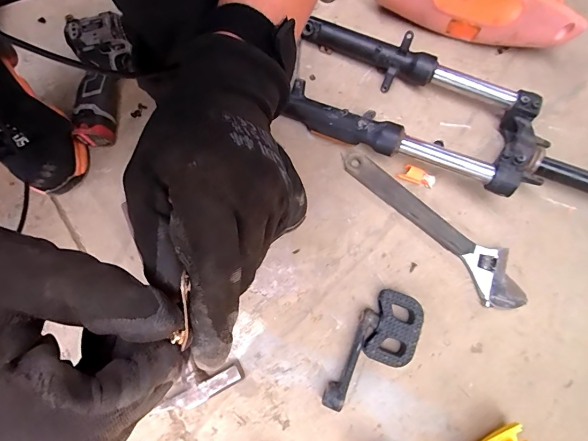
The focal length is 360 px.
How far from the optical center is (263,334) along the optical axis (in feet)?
1.53

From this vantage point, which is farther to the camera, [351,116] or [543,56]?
[543,56]

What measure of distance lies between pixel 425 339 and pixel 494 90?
1.178 feet

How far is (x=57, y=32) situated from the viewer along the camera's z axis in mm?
603

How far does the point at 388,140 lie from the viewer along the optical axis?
47.0 centimetres

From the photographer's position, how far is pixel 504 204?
1.634 ft

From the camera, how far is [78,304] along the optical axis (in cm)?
13.5

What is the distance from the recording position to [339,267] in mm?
483

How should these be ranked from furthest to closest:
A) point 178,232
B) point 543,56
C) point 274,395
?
point 543,56
point 274,395
point 178,232

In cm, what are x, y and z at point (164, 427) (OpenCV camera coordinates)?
(-15.9, 25.5, 44.7)

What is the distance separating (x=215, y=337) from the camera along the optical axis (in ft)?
0.51

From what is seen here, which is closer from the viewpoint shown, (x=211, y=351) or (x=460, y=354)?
(x=211, y=351)

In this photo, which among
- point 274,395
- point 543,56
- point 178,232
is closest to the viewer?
point 178,232

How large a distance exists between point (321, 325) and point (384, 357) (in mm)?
87

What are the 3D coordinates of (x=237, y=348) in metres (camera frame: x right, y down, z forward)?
(-0.072, 0.164, 0.464)

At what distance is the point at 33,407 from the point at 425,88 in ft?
1.89

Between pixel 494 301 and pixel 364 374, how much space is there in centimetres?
19.1

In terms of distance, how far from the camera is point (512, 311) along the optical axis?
1.532ft

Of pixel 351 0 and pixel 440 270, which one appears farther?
pixel 351 0

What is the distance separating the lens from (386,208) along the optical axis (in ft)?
1.65

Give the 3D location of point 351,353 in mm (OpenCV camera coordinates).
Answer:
(72, 164, 444)

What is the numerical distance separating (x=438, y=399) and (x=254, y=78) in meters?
0.44

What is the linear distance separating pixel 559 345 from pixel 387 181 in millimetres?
304
